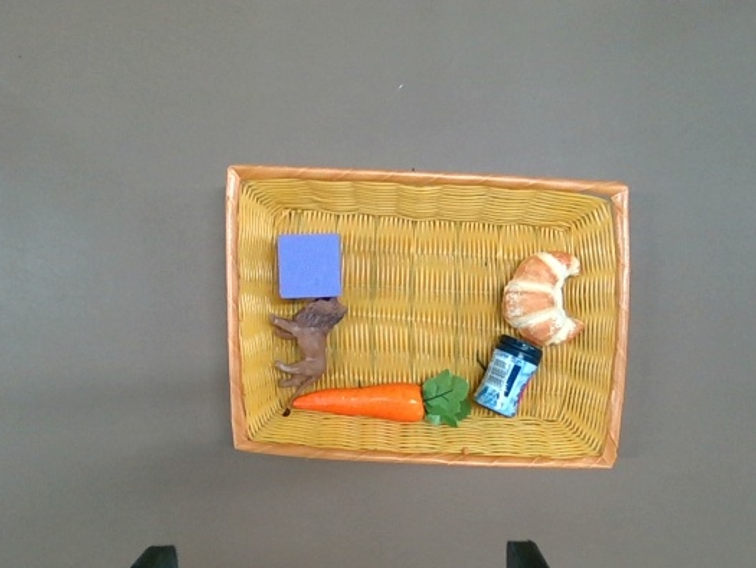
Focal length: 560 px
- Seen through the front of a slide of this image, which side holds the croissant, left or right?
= right
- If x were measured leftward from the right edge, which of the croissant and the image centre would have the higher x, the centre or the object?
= the centre
